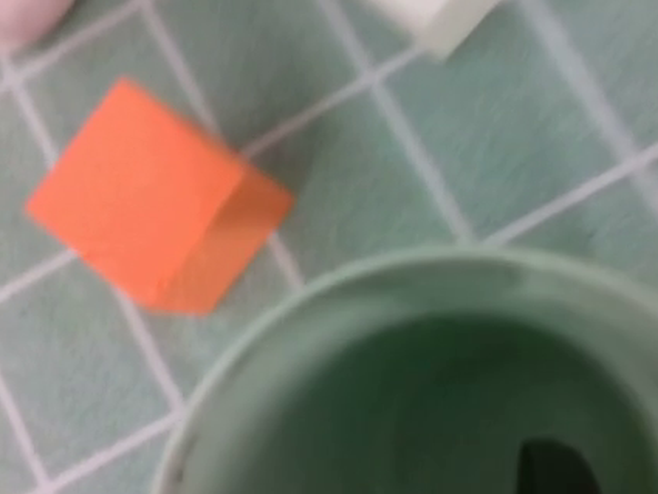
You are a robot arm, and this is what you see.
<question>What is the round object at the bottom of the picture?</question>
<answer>A green cup or bowl</answer>
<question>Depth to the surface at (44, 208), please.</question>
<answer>~21 cm</answer>
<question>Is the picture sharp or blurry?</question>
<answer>The picture is somewhat blurry, especially around the edges of the objects.</answer>
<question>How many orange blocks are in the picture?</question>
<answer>One</answer>
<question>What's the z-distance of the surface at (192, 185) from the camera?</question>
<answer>~20 cm</answer>
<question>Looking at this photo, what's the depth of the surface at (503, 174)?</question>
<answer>~22 cm</answer>
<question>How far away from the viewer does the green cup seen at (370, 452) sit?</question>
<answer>~21 cm</answer>
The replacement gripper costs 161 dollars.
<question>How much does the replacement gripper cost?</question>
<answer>The replacement gripper costs 161 dollars.</answer>
